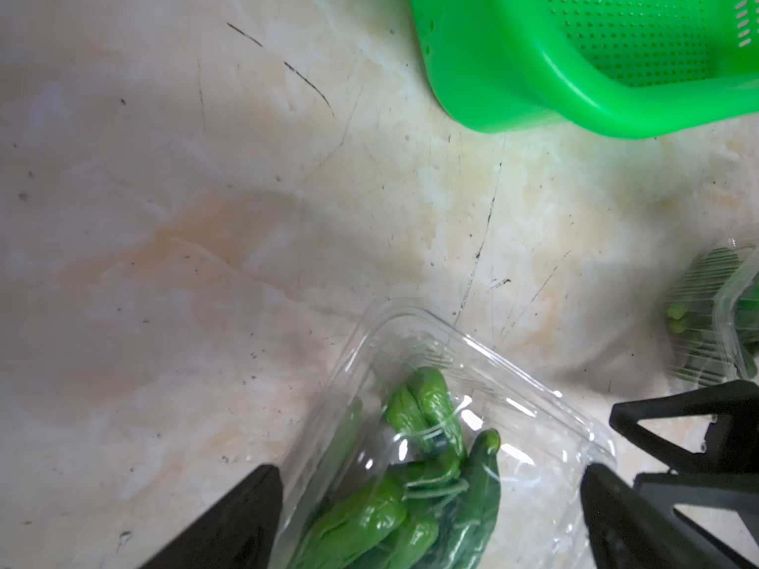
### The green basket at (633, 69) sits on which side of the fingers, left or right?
Right.

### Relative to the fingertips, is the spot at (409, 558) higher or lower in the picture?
Lower.

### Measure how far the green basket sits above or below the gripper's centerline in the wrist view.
Up: 11.6 cm.

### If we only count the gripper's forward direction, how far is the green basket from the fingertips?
23.2 cm.

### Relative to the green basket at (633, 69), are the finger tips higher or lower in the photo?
Lower.

